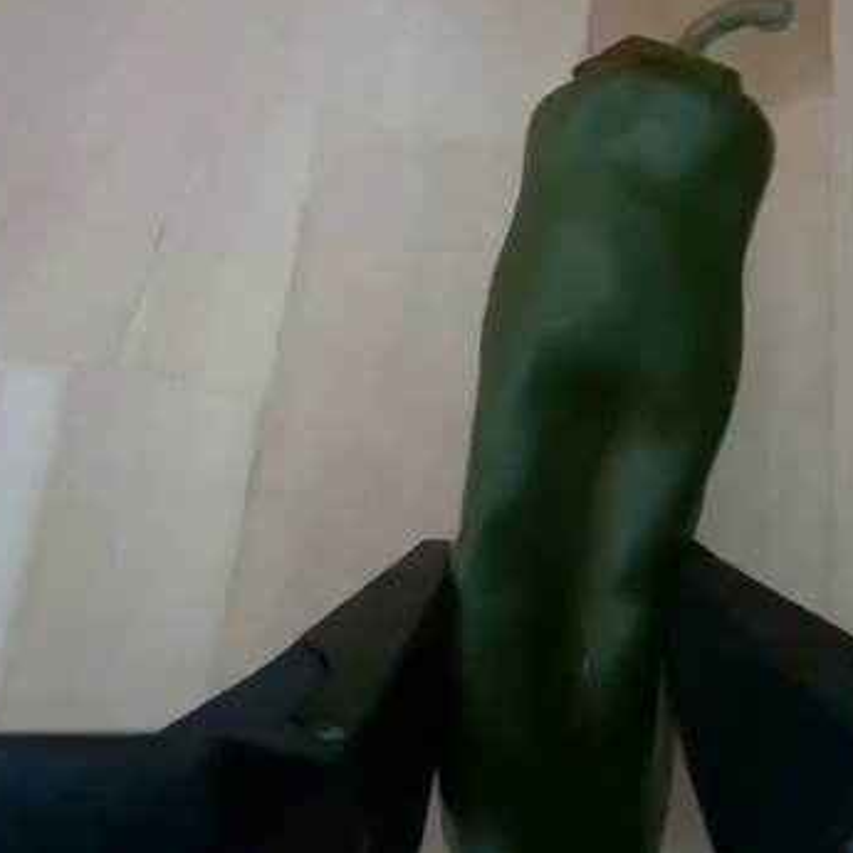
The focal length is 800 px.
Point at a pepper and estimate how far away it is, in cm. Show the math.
Location: (611, 322)
Edges: (473, 438), (707, 475)
Size in the image = sqrt((707 - 473)^2 + (475 - 438)^2) = 237 px
Actual size ≈ 2.8 cm
Distance = focal length * actual size / size in the image = 800 * 2.8 / 237 = 9.5 cm
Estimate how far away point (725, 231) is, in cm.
9.7
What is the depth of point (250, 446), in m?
0.13
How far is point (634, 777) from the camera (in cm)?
9.1
